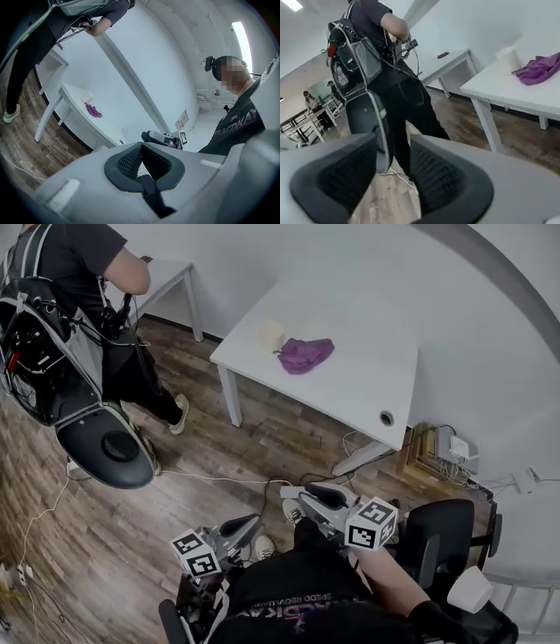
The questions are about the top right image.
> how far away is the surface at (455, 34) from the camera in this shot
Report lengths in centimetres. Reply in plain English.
The surface at (455, 34) sits 130.4 cm from the camera.
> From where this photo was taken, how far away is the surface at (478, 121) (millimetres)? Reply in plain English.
Relative to the camera, the surface at (478, 121) sits at a depth of 1603 mm.
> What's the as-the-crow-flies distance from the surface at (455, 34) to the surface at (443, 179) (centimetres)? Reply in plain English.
A string stretched from the surface at (455, 34) to the surface at (443, 179) would measure 150.4 cm.
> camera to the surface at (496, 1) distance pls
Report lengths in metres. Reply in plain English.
The surface at (496, 1) is at a depth of 0.698 m.
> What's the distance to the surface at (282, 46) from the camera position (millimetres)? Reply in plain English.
Looking through the camera, the surface at (282, 46) is about 2440 mm away.
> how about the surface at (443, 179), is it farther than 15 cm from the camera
nope
